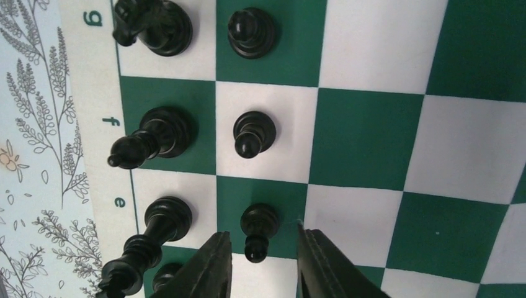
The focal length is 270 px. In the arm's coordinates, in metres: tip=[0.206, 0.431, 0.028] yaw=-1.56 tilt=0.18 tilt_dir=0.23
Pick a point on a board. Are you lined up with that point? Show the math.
Board: pixel (372, 136)
Where the gripper would land: (269, 246)
Error right in the image ~ 0.037 m
Error up in the image ~ 0.037 m
Image right, in the arm's axes = (cos(yaw), sin(yaw)) = (cos(-1.56), sin(-1.56)) = (0.011, -1.000)
Image up, in the arm's axes = (-sin(yaw), cos(yaw)) = (1.000, 0.011)
Move = error right * image right + error up * image up = 0.037 * (0.011, -1.000) + 0.037 * (1.000, 0.011) = (0.037, -0.037) m
New position = tip + move = (0.206, 0.431) + (0.037, -0.037) = (0.243, 0.394) m
Distance to move = sqrt(0.037**2 + (-0.037)**2) = 0.052 m
Lined up (within 0.02 m)? 0.052 >= 0.02, so no
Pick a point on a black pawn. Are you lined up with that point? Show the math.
Black pawn: pixel (259, 225)
Where the gripper would land: (269, 246)
Error right in the image ~ -0.004 m
Error up in the image ~ 0.003 m
Image right, in the arm's axes = (cos(yaw), sin(yaw)) = (cos(-1.56), sin(-1.56)) = (0.011, -1.000)
Image up, in the arm's axes = (-sin(yaw), cos(yaw)) = (1.000, 0.011)
Move = error right * image right + error up * image up = -0.004 * (0.011, -1.000) + 0.003 * (1.000, 0.011) = (0.003, 0.004) m
New position = tip + move = (0.206, 0.431) + (0.003, 0.004) = (0.209, 0.435) m
Distance to move = sqrt(0.003**2 + 0.004**2) = 0.005 m
Lined up (within 0.02 m)? 0.005 < 0.02, so yes
